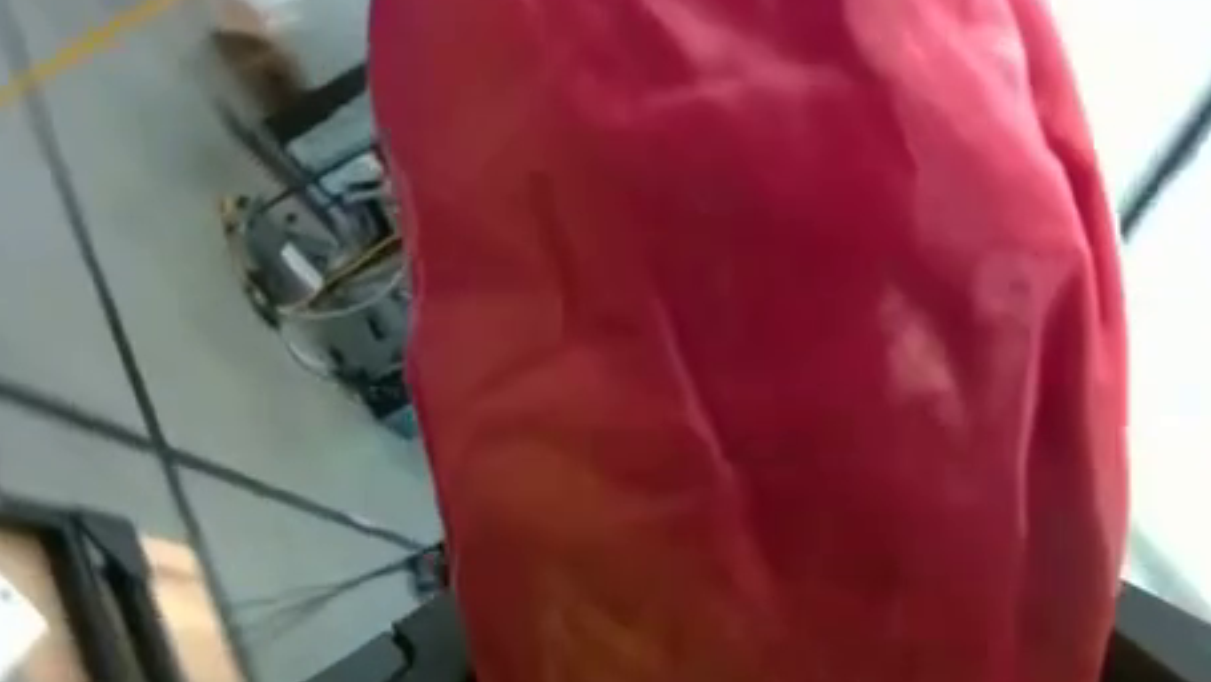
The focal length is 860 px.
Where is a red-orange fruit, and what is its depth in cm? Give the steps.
Position in the image: (754, 395)
Opposite edges: (413, 394), (1127, 394)
Size in the image = 1127 − 413 = 714 px
True size ≈ 5.6 cm
Distance = focal length × true size ÷ size in the image = 860 × 5.6 ÷ 714 = 6.7 cm
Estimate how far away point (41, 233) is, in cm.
272.7
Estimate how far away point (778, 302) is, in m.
0.062
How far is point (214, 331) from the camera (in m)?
3.567
